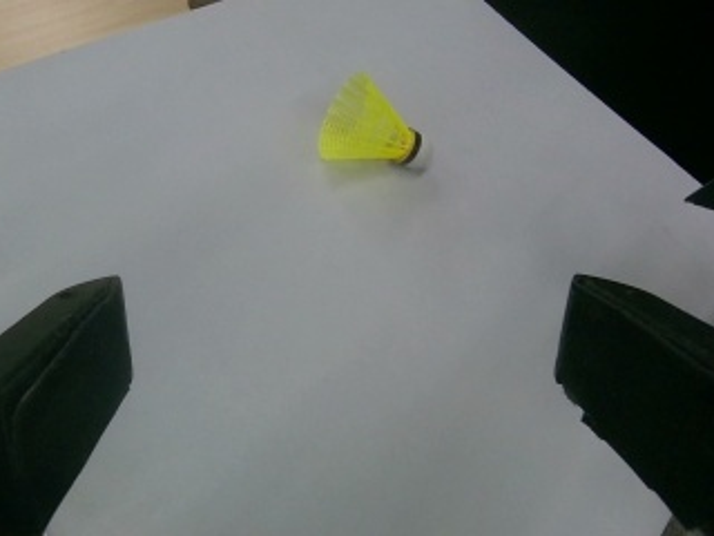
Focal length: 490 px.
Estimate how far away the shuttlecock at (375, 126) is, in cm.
33.8
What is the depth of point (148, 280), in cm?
29.1
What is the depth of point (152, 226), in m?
0.308
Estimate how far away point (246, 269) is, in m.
0.309
